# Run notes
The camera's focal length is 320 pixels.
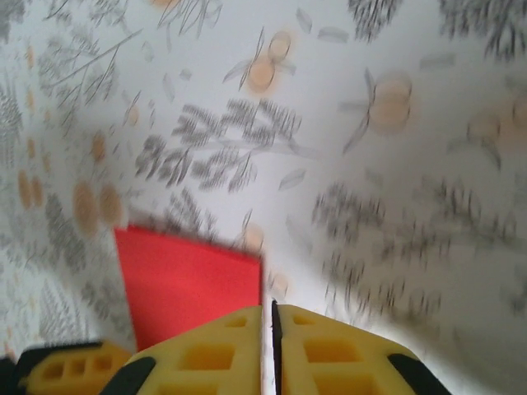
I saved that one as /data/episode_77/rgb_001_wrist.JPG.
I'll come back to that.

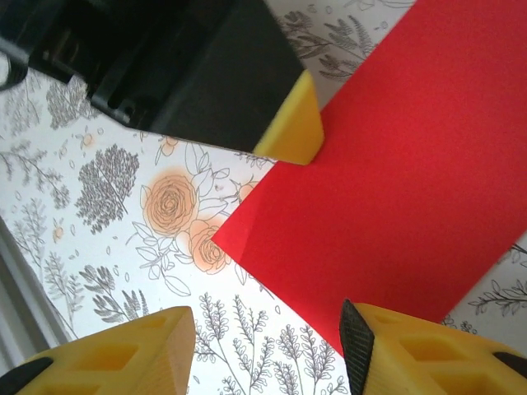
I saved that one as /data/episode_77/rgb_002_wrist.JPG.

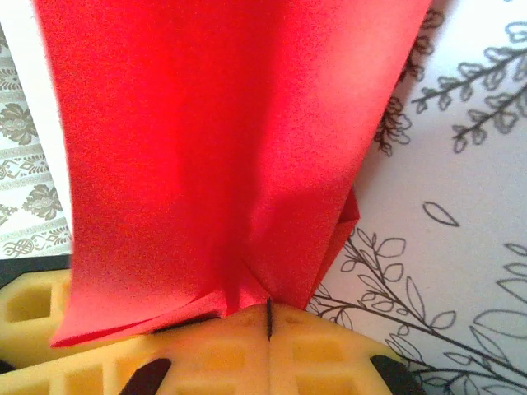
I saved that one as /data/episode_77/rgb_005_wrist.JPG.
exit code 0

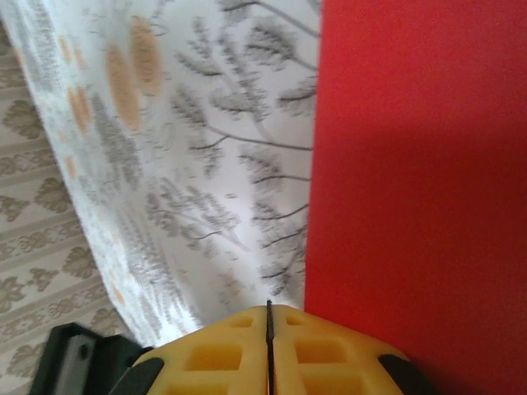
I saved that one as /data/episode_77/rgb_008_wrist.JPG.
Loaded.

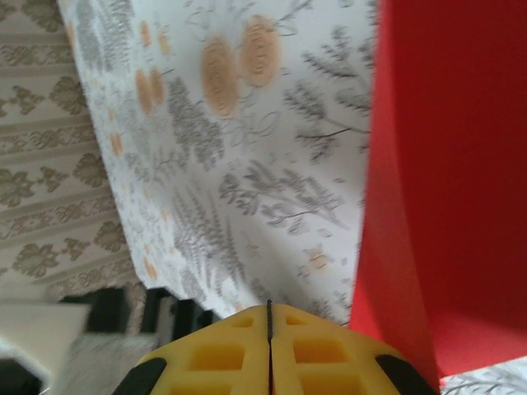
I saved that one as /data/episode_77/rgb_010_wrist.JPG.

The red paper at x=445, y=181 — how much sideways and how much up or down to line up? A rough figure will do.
5cm right and 4cm up.
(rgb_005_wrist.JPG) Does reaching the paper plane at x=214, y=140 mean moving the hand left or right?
Left, I think.
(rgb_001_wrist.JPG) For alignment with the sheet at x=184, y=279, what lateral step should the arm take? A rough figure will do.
Should be 4cm left.
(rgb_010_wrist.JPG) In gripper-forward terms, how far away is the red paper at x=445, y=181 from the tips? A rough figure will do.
Something like 1cm.
